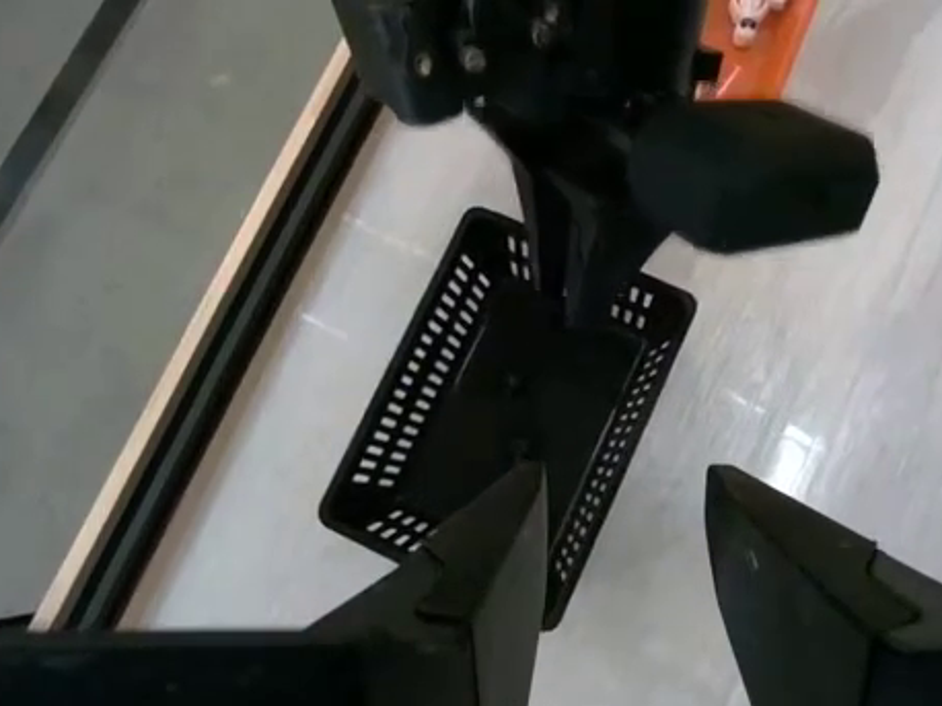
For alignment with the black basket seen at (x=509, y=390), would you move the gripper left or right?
It's left for the black basket seen at (x=509, y=390).
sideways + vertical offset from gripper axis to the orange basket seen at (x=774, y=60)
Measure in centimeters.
Move 9.0 cm right and 9.0 cm up.
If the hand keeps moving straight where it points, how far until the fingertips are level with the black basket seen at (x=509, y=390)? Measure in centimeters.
Around 21.9 cm to go.
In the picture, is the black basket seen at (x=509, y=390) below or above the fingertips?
In the picture, the black basket seen at (x=509, y=390) is above the fingertips.
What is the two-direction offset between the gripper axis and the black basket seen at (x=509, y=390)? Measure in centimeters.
Go 4.0 cm left and 6.6 cm down.
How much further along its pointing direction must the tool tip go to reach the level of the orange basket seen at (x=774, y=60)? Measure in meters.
0.261 m or so.
